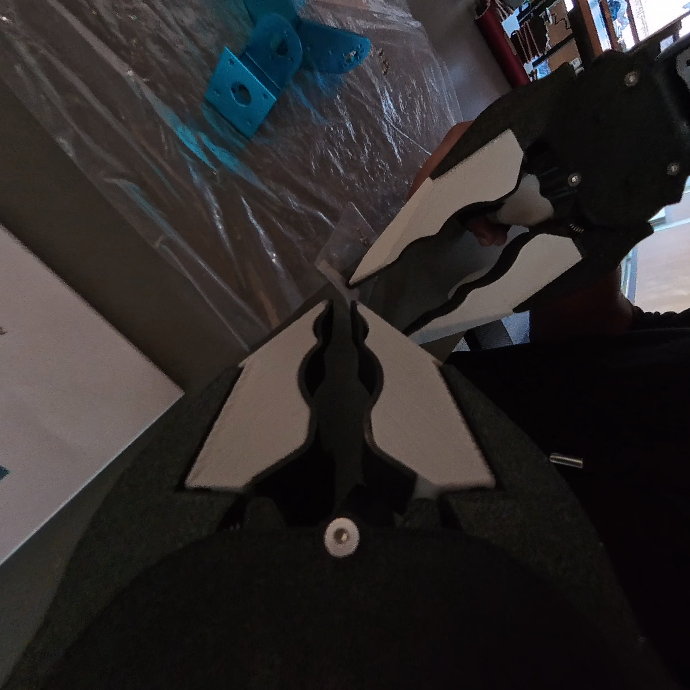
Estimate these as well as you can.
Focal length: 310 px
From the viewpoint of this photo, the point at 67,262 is 9.7 cm away.
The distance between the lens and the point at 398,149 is 21.9 cm.
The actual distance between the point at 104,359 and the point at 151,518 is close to 6.3 cm.
